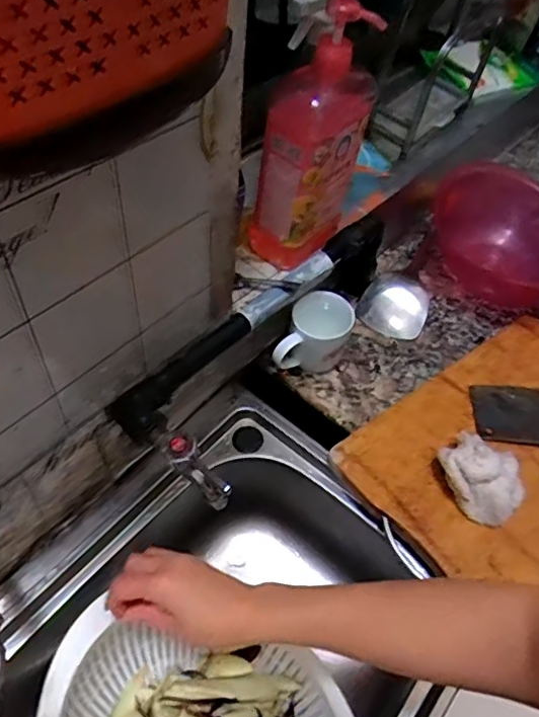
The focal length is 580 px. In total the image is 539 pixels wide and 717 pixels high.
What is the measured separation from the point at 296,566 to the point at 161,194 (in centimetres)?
51.6

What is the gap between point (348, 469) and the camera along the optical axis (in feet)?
2.120

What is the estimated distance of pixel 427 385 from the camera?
28.34 inches

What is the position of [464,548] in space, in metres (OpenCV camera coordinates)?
(0.201, 0.195, 0.593)

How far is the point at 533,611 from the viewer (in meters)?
0.347

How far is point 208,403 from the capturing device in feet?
2.361

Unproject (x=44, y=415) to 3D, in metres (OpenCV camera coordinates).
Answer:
(-0.186, 0.047, 0.482)

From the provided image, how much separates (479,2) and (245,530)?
988mm

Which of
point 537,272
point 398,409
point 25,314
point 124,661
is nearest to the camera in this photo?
point 25,314

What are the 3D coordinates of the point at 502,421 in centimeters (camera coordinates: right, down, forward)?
(28.1, 7.6, 69.3)

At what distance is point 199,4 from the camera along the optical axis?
269mm

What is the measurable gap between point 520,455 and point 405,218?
1.398 feet

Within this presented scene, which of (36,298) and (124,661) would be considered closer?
(36,298)

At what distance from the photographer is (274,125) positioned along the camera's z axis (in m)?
0.556

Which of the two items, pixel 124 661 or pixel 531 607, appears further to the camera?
pixel 124 661

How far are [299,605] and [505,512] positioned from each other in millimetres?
278

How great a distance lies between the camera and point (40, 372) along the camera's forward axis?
44.2cm

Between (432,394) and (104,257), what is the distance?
439 millimetres

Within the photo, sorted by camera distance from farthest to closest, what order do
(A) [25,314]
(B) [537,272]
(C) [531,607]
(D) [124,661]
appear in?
1. (B) [537,272]
2. (D) [124,661]
3. (A) [25,314]
4. (C) [531,607]

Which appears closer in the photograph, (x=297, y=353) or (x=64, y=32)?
(x=64, y=32)

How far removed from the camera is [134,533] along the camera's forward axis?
24.88 inches

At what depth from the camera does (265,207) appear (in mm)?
629

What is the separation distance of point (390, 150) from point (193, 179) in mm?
491
